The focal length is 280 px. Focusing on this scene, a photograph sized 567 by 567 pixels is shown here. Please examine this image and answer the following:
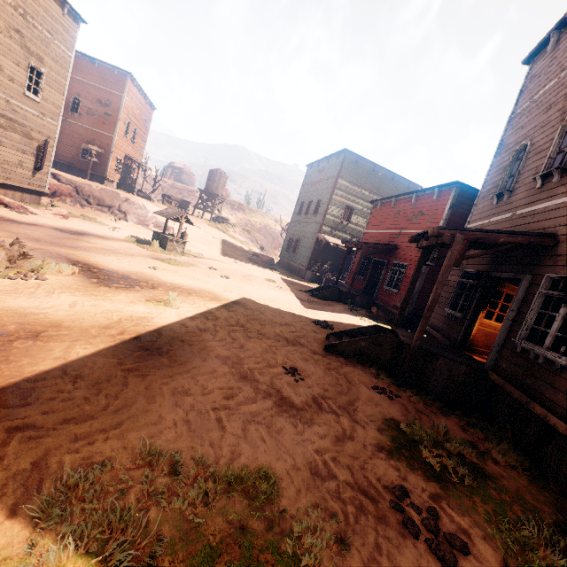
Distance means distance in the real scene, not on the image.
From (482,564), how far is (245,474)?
7.80ft

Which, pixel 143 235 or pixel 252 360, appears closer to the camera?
pixel 252 360

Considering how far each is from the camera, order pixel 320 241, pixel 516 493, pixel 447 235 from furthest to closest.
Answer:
pixel 320 241 → pixel 447 235 → pixel 516 493

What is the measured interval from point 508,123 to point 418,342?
9.39m

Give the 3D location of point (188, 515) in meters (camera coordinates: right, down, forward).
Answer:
(-0.79, 1.92, 2.35)

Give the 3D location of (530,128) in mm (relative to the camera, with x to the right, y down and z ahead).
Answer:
(7398, -4662, 8500)

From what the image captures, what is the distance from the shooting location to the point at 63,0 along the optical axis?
15.2 metres

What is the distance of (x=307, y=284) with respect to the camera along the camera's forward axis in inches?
845

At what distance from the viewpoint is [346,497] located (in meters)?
2.98

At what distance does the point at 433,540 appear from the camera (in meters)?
2.69

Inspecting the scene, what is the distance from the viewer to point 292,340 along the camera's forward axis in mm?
7395

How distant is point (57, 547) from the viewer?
5.94 ft

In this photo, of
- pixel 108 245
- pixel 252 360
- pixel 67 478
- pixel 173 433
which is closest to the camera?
pixel 67 478

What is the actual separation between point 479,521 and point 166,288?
26.9ft

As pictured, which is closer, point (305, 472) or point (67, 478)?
point (67, 478)

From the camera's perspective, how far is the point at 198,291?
924 centimetres

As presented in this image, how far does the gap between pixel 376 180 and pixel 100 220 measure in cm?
2182

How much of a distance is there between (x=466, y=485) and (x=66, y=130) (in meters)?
38.1

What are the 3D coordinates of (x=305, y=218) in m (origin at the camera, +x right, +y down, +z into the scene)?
(2.10, -6.30, 27.42)

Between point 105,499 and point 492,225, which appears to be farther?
point 492,225

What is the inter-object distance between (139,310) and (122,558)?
4.87 metres

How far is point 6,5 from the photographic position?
12945 mm

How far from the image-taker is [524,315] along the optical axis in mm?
6059
